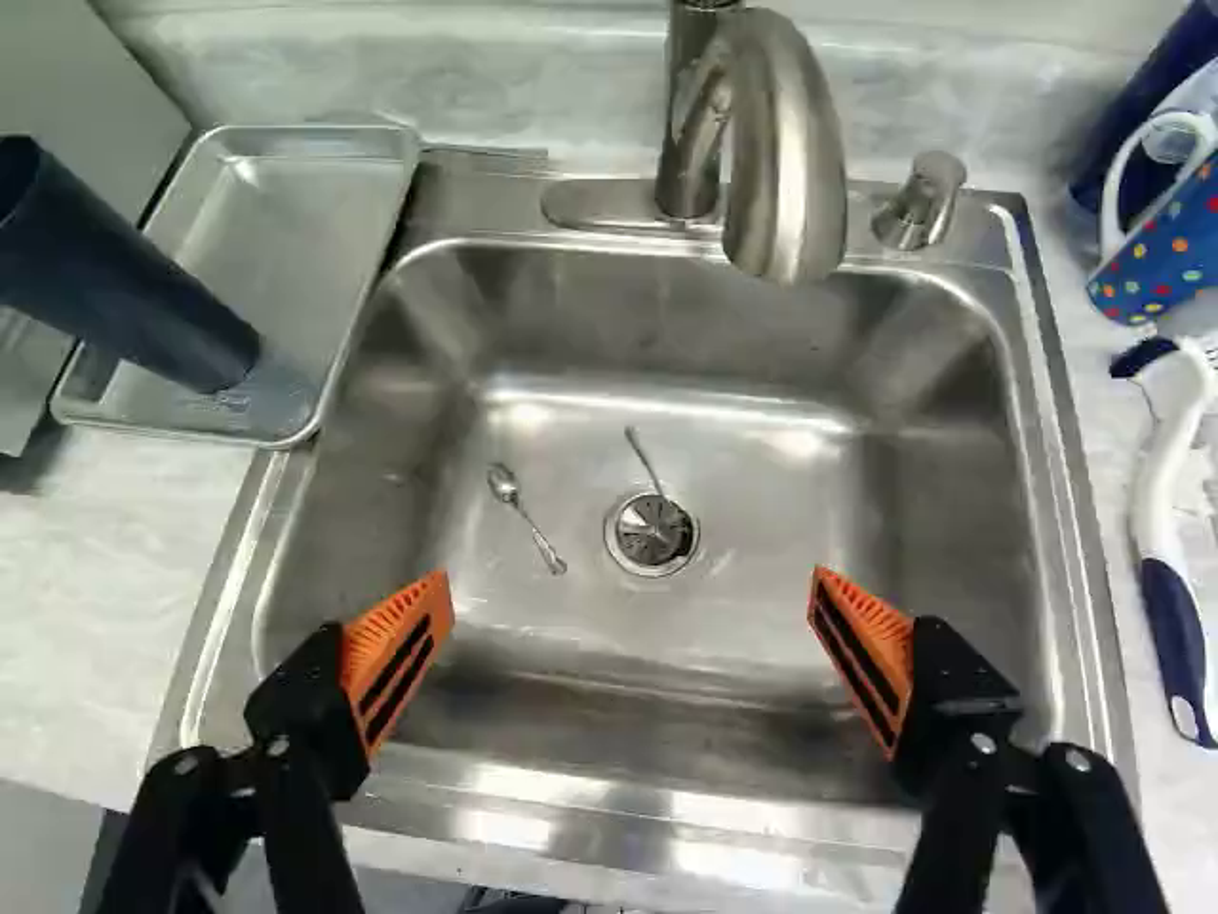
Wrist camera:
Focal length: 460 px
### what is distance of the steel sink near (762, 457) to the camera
Somewhere near 21.9 in.

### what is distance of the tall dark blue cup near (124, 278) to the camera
Somewhere near 10.5 in.

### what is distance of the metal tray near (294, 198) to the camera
Somewhere near 17.0 in.

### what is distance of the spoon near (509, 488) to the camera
Somewhere near 21.5 in.

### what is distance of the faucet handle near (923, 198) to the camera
Somewhere near 14.1 in.

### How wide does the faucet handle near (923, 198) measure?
Looks like 1.8 in.

